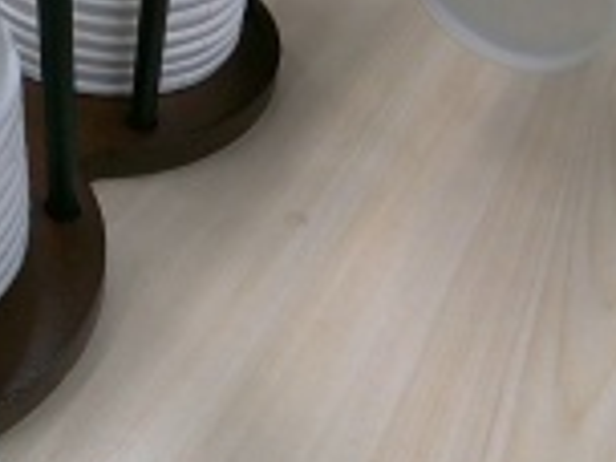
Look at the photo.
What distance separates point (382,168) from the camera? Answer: About 25.2cm.
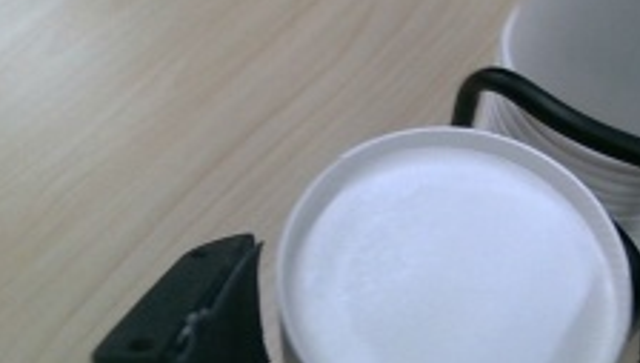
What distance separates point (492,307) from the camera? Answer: About 7.7cm.
